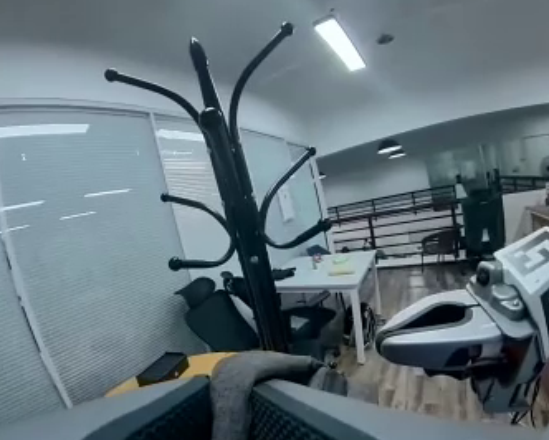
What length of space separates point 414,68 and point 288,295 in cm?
340.6

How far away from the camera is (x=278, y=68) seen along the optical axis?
2852 mm

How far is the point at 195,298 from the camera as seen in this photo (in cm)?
145.5

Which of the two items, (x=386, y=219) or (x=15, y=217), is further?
(x=386, y=219)

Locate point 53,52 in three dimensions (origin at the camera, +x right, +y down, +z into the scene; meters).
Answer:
(-1.301, -1.153, 1.076)

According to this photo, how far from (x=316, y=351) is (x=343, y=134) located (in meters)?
3.33

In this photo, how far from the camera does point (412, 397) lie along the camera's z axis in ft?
4.44

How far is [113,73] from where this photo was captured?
31.4 centimetres

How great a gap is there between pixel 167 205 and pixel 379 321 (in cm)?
230.8

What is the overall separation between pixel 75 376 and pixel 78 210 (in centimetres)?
91.3

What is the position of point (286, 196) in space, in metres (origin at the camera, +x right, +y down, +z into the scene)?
(0.156, -0.298, 3.150)

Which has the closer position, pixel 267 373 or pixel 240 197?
pixel 267 373

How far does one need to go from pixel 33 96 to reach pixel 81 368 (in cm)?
156.7

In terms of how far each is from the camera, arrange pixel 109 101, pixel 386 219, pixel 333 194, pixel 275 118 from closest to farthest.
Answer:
pixel 109 101
pixel 275 118
pixel 386 219
pixel 333 194

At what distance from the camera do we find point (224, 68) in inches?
99.09

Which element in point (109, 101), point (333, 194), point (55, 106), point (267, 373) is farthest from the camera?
point (333, 194)

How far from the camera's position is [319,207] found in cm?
407.6

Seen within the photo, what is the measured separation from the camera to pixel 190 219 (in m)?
1.78

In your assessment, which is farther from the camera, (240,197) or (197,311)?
(197,311)

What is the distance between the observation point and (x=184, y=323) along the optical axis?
153.9 centimetres

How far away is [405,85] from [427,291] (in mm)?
2725

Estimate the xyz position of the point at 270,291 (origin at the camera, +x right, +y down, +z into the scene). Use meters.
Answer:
(-0.005, 0.118, 0.402)

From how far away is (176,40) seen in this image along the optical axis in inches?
79.65
